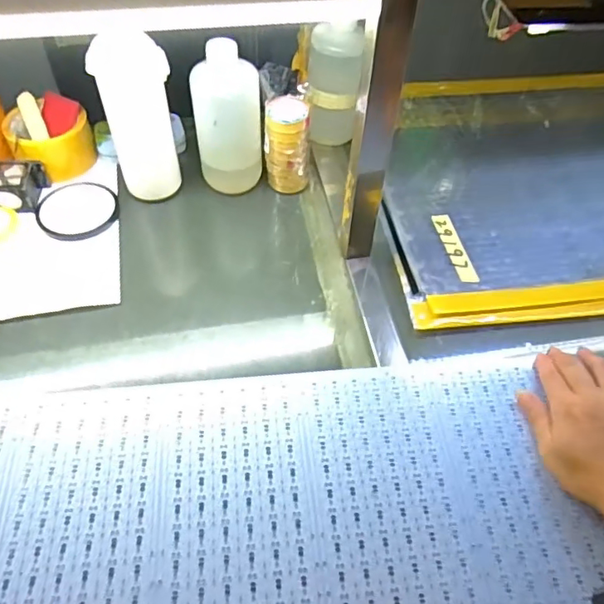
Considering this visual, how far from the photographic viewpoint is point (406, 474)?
1.505ft

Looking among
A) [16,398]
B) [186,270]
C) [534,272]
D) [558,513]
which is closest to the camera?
[558,513]

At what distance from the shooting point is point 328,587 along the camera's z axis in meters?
0.40

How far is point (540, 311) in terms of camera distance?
1.861 feet

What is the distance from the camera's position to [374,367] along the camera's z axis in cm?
52.6

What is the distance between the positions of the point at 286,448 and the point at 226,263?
0.36 metres

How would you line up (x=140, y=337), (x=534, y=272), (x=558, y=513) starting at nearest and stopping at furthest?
(x=558, y=513) → (x=140, y=337) → (x=534, y=272)

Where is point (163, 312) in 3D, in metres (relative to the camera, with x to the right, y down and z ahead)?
(-0.143, 0.011, 0.567)

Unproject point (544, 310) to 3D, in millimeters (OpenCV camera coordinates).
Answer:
(251, 9, 567)

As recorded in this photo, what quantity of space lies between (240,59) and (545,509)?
1.677 ft

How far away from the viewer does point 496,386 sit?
1.691 feet

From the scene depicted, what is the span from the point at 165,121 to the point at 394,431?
405 millimetres

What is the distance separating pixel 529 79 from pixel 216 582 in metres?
0.84

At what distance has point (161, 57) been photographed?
552 mm

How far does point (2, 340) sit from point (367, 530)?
38.9cm

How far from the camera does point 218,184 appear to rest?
67.1 centimetres

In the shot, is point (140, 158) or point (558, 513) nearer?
point (558, 513)

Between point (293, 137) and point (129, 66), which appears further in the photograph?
point (293, 137)

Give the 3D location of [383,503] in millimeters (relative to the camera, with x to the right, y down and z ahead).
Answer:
(66, 163, 444)

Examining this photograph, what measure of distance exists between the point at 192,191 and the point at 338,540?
44.0cm

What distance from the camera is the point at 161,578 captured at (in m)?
0.40

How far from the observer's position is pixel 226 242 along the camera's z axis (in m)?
0.74

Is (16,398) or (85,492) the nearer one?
(85,492)
